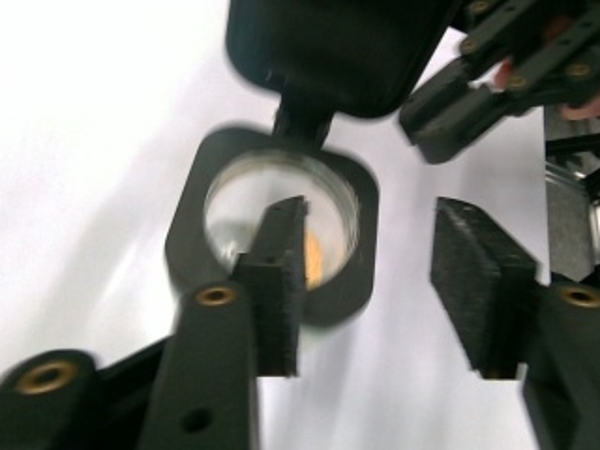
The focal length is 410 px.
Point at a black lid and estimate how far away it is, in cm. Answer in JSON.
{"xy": [334, 51], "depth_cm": 14.9}
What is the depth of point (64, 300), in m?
0.19
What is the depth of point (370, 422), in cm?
20.6
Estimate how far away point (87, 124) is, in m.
0.23
